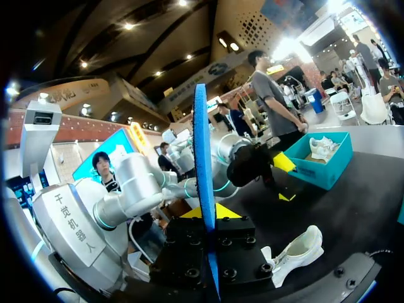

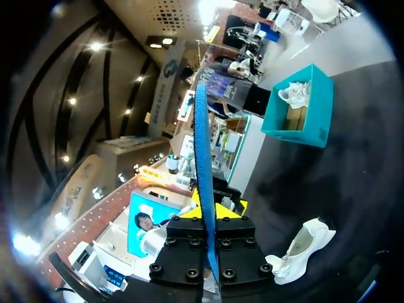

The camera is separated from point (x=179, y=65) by 533 cm.
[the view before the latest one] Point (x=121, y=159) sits 35 cm from the camera.
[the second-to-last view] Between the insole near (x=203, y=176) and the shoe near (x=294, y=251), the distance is 41 cm.
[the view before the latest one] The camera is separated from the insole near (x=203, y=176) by 7 cm.
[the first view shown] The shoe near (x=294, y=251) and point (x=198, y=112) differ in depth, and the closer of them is point (x=198, y=112).
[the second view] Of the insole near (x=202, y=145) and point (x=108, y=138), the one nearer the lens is the insole near (x=202, y=145).
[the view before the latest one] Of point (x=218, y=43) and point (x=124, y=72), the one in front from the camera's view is point (x=124, y=72).
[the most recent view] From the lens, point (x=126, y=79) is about 430 cm away.
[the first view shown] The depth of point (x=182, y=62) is 525 cm.
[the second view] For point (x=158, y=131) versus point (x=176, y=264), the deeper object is point (x=158, y=131).
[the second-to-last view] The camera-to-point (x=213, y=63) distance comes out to 569 cm.
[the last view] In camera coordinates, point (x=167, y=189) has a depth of 480 cm.
